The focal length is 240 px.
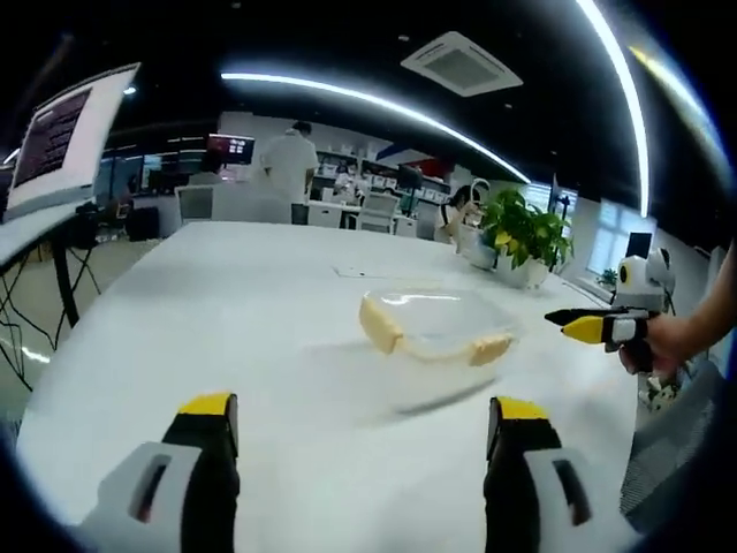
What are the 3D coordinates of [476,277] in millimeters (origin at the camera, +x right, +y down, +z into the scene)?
(356, -29, 723)

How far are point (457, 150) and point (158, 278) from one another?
21.570 feet

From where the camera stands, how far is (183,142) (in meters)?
3.212

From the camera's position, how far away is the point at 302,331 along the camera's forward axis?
0.934 feet

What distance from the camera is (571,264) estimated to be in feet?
12.971

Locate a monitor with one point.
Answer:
(69,138)

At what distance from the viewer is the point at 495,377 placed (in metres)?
0.255

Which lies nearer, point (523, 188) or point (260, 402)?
point (260, 402)

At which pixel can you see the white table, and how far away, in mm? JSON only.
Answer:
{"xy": [230, 311], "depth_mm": 286}

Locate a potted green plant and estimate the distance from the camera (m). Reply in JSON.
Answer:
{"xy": [521, 236], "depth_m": 0.645}

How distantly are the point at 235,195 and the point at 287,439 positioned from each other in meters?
1.266

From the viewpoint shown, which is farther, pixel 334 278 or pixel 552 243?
pixel 552 243

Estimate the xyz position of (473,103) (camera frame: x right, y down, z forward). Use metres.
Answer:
(1.532, -2.572, 2.437)

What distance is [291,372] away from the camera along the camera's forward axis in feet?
0.703

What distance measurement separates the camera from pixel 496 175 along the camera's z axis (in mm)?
5461

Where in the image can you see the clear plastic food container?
[432, 325]

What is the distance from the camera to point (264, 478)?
0.361 feet

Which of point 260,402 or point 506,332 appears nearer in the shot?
point 260,402

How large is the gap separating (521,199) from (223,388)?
94.1 centimetres

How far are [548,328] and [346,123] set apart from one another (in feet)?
19.090

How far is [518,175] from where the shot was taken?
4598 millimetres
